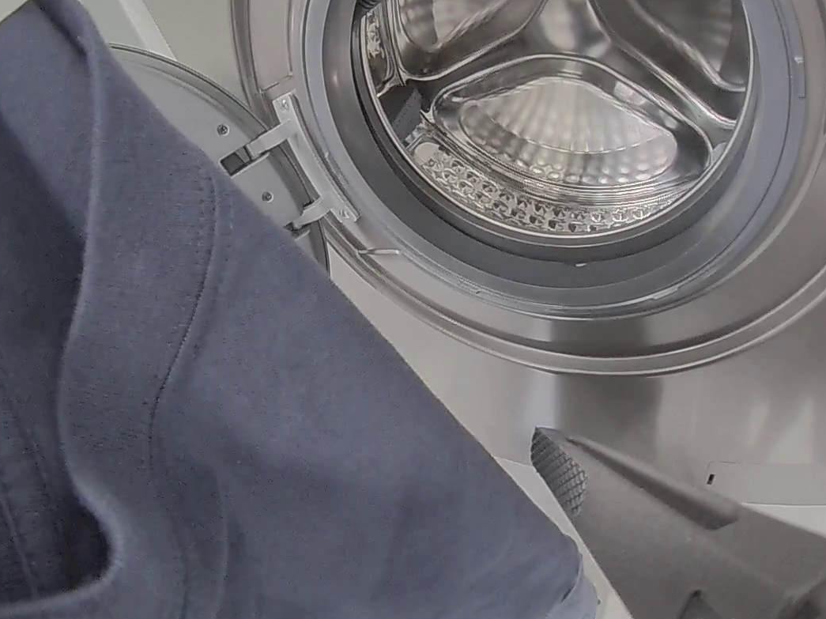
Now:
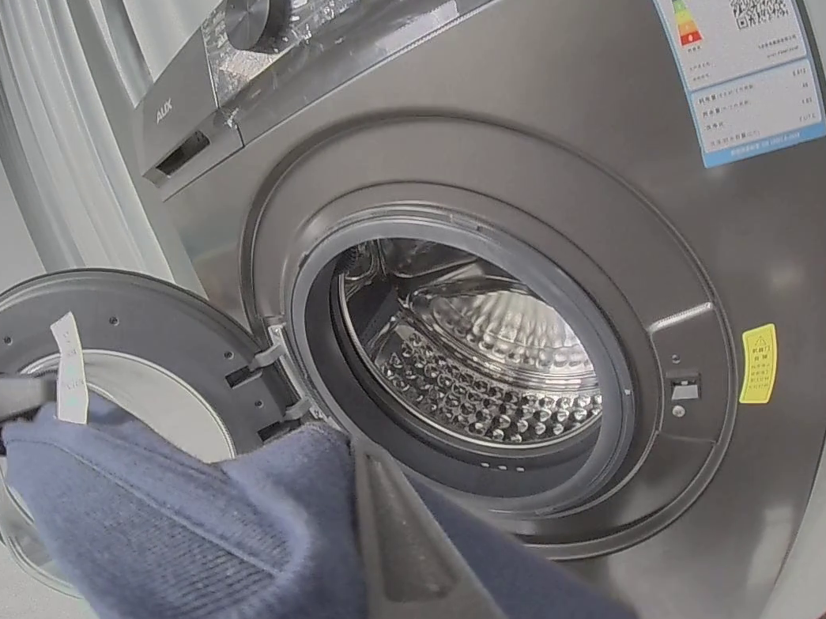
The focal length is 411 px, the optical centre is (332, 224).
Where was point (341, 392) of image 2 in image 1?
[378, 181]
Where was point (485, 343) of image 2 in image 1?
[529, 145]
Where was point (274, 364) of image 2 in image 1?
[282, 147]
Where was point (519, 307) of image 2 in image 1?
[564, 101]
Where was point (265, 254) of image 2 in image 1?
out of view
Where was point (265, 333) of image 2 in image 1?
[268, 110]
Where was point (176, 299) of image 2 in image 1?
[149, 65]
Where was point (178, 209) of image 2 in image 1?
out of view
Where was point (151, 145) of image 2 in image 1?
out of view
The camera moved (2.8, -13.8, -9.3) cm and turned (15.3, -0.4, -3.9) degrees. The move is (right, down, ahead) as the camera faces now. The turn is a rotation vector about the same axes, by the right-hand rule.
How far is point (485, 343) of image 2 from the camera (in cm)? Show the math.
Match in image 1: (529, 145)
Lens distortion: too large to triangulate
Depth by eye: about 61.8 cm
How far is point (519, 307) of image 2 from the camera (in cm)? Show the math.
Match in image 1: (564, 101)
Lens distortion: too large to triangulate
Depth by eye: about 59.2 cm
